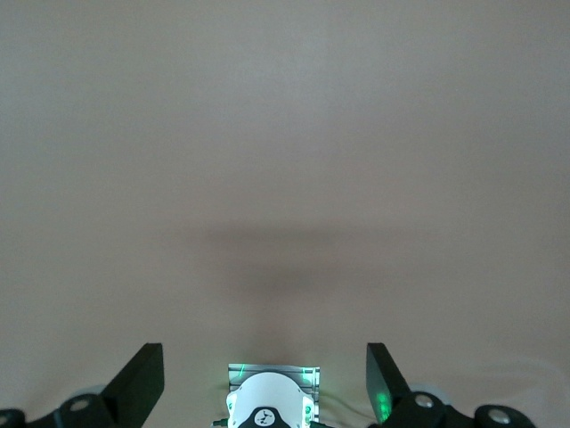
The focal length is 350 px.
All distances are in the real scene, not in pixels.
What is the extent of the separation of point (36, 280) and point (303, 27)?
0.71 meters

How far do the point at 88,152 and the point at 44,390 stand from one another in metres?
0.55

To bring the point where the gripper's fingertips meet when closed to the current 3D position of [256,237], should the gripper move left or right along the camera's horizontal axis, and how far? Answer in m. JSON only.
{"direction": "left", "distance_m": 0.048}

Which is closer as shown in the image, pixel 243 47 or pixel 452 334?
pixel 243 47

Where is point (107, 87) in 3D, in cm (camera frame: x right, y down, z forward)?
(-31.5, -22.7, 59.8)

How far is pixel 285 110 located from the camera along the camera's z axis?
59.8 centimetres

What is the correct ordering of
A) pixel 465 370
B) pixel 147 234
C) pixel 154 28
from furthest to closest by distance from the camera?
pixel 465 370
pixel 147 234
pixel 154 28

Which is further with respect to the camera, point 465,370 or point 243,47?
point 465,370

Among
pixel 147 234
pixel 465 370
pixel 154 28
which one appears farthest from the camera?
pixel 465 370

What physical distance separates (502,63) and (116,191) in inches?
28.10

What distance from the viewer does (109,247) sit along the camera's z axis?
67.1 cm

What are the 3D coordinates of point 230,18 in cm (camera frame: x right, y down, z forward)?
(-9.5, -32.9, 56.5)

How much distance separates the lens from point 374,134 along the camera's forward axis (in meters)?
0.60

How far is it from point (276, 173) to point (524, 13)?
1.560ft

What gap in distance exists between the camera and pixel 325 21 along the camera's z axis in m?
0.56

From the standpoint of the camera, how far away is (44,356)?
0.74 metres

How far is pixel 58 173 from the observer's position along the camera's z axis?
25.13 inches

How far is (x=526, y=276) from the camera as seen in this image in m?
0.66

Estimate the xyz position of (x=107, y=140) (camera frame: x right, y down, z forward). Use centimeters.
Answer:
(-32.7, -14.0, 62.1)

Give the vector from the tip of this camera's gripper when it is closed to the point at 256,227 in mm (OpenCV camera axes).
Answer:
(-48, -44, 488)

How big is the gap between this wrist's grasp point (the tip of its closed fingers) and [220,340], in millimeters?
597

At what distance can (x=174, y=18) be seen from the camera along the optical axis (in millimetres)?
568

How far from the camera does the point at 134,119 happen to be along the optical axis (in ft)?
2.00

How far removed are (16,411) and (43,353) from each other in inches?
32.11

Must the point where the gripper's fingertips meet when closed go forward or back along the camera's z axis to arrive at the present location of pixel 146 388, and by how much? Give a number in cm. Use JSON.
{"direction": "back", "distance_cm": 3.2}

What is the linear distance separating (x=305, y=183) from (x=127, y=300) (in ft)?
1.41

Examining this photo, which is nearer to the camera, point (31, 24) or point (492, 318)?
point (31, 24)
